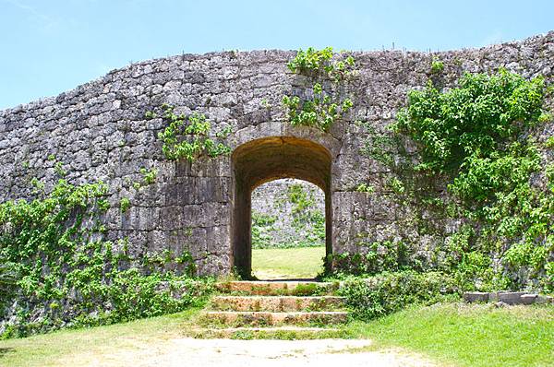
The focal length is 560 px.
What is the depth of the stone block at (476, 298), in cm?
863.7
